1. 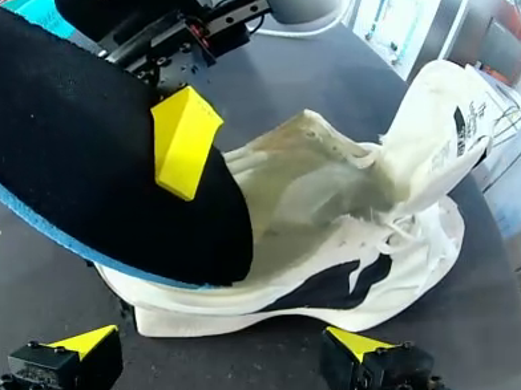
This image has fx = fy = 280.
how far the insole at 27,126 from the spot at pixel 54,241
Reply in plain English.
Best guess: 19.2 cm.
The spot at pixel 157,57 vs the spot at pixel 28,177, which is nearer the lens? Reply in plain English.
The spot at pixel 28,177, it seems.
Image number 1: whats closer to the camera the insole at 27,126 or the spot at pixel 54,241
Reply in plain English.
The insole at 27,126 sits closer.
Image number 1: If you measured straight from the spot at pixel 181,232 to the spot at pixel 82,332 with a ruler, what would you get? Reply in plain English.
roughly 14.5 cm
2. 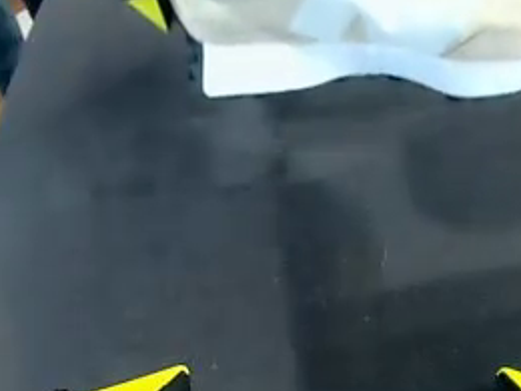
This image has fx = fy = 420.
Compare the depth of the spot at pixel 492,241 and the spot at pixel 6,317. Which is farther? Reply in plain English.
Probably the spot at pixel 6,317.
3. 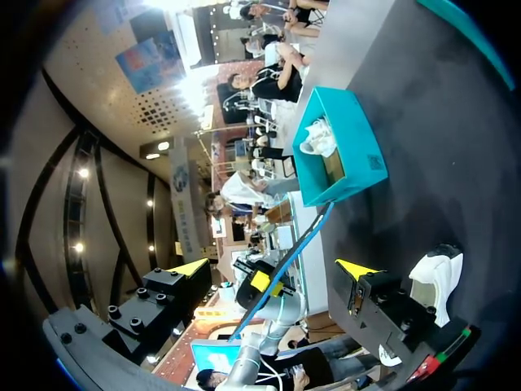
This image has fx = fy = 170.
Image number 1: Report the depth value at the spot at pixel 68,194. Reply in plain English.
Estimated at 6.1 cm.
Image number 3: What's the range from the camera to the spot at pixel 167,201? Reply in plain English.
Depth: 629.9 cm.
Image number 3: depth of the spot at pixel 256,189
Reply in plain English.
Depth: 174.8 cm.
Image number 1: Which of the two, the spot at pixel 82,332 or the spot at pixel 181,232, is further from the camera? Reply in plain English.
The spot at pixel 82,332 is the farther one.
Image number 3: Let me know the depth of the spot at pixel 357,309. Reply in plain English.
I'd say 6.9 cm.
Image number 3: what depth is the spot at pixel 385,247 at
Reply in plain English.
40.1 cm or so.
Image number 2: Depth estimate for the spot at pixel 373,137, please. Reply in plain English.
That's 28.6 cm.
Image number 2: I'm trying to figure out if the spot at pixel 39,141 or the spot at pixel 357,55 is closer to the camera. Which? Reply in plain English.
Should be the spot at pixel 357,55.
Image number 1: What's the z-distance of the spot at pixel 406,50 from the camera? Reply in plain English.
It's 215.1 cm away.
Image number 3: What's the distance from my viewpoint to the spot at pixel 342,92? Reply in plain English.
That's 41.9 cm.
